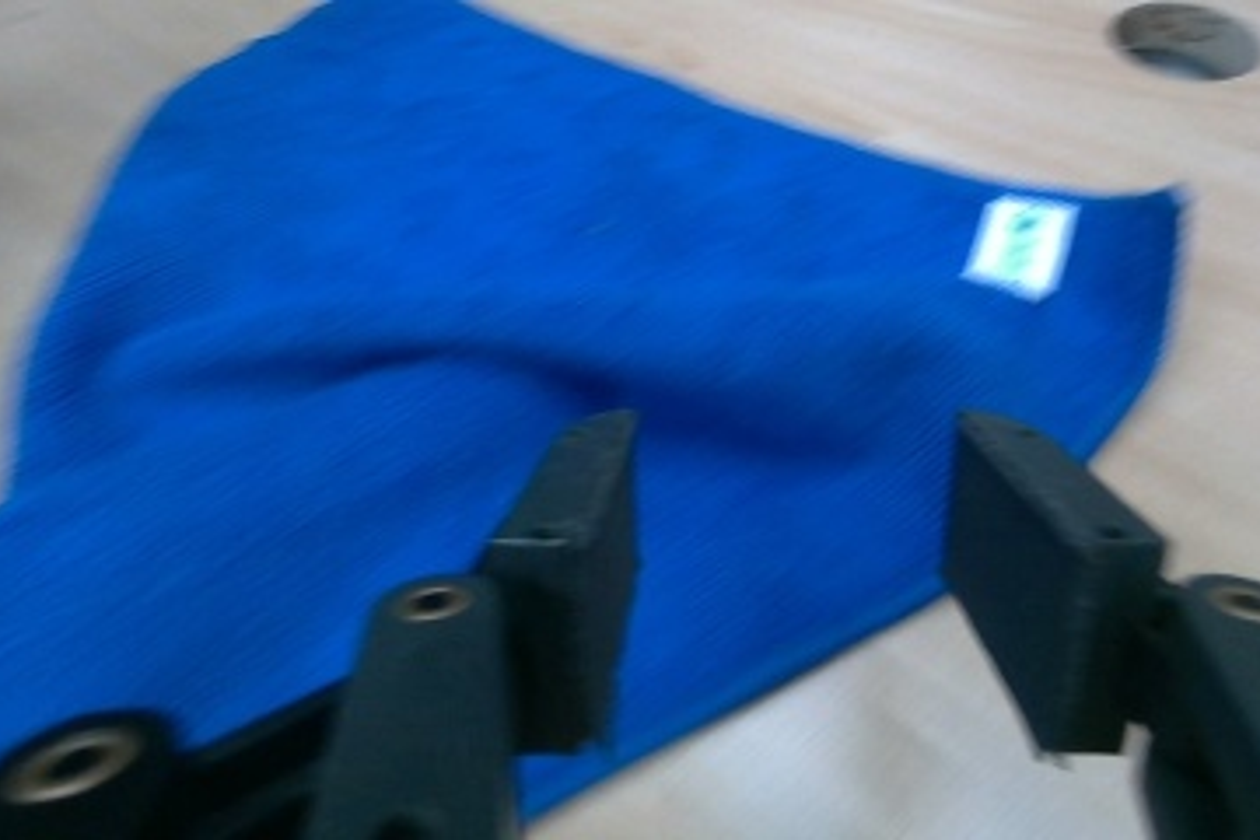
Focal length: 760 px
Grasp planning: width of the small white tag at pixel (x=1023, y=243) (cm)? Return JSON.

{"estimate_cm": 2.4}

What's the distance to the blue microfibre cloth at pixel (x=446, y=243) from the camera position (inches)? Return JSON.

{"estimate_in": 8.4}

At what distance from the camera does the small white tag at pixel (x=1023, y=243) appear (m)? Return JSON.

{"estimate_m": 0.203}

